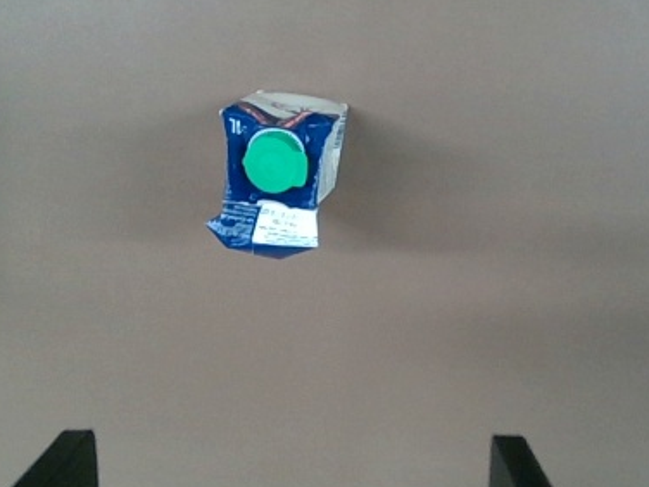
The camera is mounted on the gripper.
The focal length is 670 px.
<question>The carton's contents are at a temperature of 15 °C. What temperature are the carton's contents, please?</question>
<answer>15 °C</answer>
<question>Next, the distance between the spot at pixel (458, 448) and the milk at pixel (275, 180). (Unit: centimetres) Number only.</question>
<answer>36.1</answer>
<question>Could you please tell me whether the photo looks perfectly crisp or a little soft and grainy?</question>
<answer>It looks a little soft and grainy.</answer>
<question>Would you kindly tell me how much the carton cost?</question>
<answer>I'm sorry, but the photo doesn't show what the carton cost.</answer>
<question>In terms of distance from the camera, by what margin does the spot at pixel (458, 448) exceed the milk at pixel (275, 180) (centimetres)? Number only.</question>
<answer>24.8</answer>
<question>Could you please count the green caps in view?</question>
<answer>There is one green cap in view.</answer>
